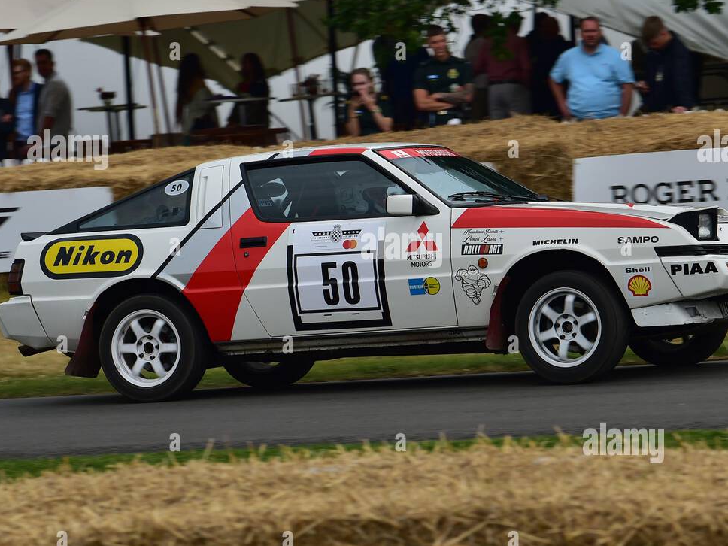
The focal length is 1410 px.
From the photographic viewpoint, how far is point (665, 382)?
8637 mm

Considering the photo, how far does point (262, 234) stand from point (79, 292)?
144cm

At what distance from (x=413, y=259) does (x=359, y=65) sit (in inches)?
462

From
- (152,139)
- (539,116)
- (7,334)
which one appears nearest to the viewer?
(7,334)

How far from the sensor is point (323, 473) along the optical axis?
16.4 feet

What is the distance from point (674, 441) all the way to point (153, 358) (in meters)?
4.32

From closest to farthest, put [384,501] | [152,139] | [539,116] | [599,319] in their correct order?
[384,501], [599,319], [539,116], [152,139]

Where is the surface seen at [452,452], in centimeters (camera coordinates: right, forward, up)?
(34, 539, -68)

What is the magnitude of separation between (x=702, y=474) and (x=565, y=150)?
28.8 ft

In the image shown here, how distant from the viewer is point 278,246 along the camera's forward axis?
9.22 m

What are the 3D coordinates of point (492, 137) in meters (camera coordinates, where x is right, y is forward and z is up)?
(1.25, 13.79, 1.32)

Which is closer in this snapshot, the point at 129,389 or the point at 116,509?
the point at 116,509

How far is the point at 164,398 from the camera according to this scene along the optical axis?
960 cm

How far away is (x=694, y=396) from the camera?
793 cm

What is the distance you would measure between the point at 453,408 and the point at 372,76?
983cm

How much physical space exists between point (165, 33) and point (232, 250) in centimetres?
1240

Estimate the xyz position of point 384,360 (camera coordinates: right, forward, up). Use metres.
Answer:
(0.17, 11.49, -0.71)

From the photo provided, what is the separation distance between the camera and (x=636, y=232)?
8438 mm

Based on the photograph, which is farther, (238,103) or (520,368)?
(238,103)

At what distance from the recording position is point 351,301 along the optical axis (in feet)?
29.6

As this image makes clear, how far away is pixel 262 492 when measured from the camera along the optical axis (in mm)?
4752

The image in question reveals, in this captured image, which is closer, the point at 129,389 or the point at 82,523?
the point at 82,523

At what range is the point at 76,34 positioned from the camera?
17.1 metres
